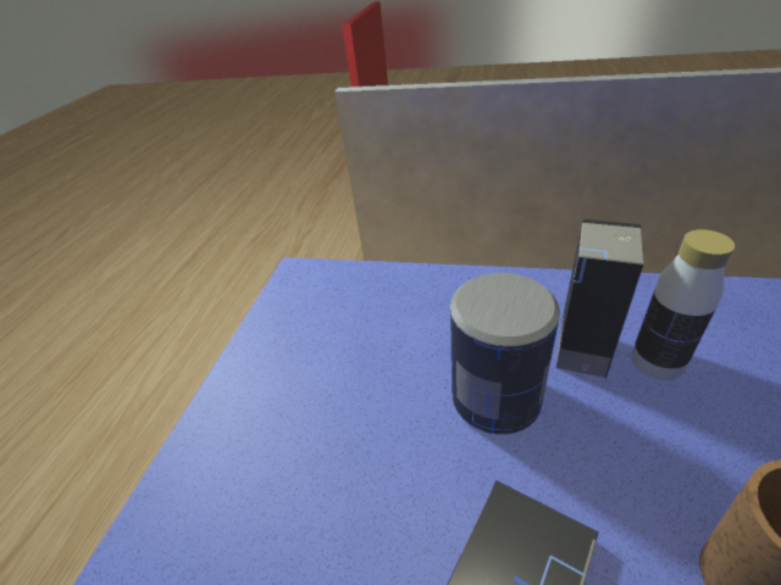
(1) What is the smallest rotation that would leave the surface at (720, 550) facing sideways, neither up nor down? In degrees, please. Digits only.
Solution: 3
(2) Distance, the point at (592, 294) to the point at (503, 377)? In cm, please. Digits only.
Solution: 10
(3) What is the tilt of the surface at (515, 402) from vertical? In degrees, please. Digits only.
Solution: 0
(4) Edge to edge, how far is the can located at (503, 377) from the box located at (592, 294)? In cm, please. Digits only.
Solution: 3
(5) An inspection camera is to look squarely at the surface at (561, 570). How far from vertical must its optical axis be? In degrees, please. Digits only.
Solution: 0
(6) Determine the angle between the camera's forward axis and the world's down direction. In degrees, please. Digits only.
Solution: 50
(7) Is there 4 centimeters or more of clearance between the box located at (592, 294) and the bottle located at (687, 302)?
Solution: no
